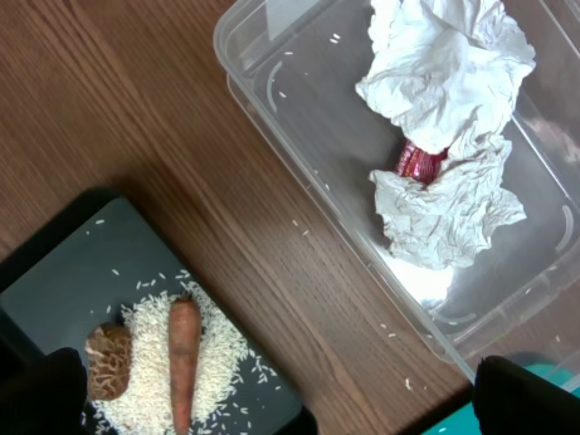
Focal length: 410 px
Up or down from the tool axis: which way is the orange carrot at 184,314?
down
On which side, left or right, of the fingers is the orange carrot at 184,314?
left
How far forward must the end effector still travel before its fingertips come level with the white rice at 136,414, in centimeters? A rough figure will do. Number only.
18
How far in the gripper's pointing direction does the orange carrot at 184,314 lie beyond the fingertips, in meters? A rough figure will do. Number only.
0.19
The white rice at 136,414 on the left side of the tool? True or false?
true
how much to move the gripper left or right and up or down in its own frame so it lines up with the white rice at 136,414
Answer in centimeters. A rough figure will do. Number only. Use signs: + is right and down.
[-13, 23]
